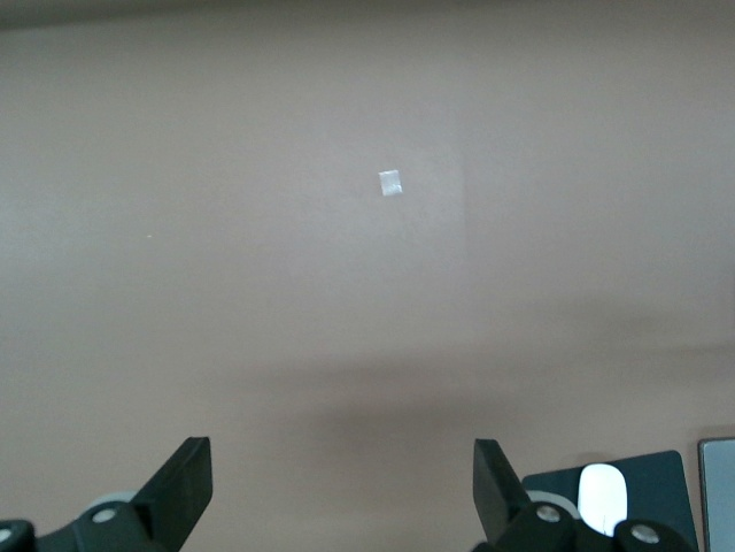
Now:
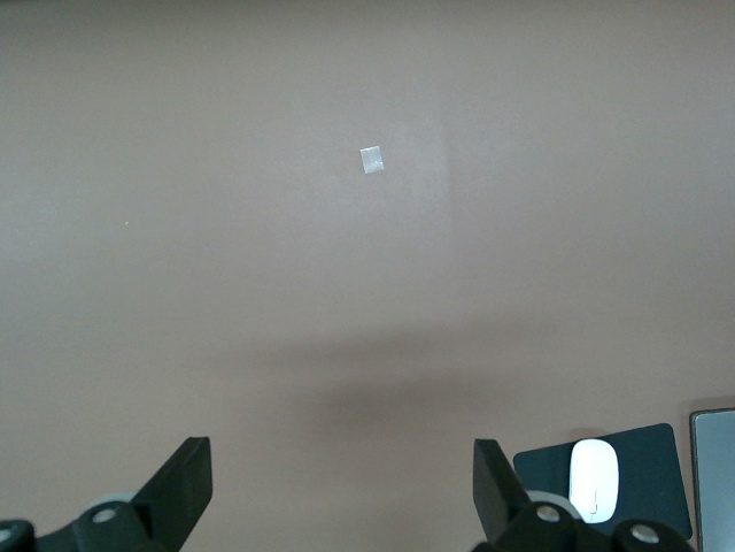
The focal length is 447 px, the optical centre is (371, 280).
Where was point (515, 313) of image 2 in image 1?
[526, 336]
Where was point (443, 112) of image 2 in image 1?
[461, 139]
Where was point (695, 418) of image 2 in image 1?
[703, 445]
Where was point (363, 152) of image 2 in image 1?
[382, 175]
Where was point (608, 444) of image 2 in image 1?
[616, 469]
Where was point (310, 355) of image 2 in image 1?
[323, 372]
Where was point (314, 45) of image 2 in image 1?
[338, 72]
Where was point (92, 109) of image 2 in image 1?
[121, 127]
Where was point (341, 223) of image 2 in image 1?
[358, 243]
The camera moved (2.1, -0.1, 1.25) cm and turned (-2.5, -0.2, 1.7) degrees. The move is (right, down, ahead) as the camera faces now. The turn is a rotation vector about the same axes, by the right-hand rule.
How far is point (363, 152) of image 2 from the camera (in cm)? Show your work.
Same point in image 1: (382, 175)
Lens distortion: small
Without the rotation = (382, 175) rotated by (2.5, 0.2, -1.7) degrees = (380, 154)
Parallax in x = 380 - 363 = 17 px
Pixels from centre = 380 - 371 = 9 px
Depth = (focal length · move right - pixels from centre · move ahead) / parallax = (447 · 2.1 - 9 · 1.25) / 17 = (938.7 - 11.25) / 17 = 927.45 / 17 = 54.6 cm
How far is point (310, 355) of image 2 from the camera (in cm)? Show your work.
Same point in image 1: (323, 372)
Lens distortion: small
Without the rotation = (323, 372) rotated by (2.5, 0.2, -1.7) degrees = (327, 353)
Parallax in x = 327 - 310 = 17 px
Pixels from centre = 327 - 371 = -44 px
Depth = (focal length · move right - pixels from centre · move ahead) / parallax = (447 · 2.1 - (-44) · 1.25) / 17 = (938.7 - (-55)) / 17 = 993.7 / 17 = 58.5 cm
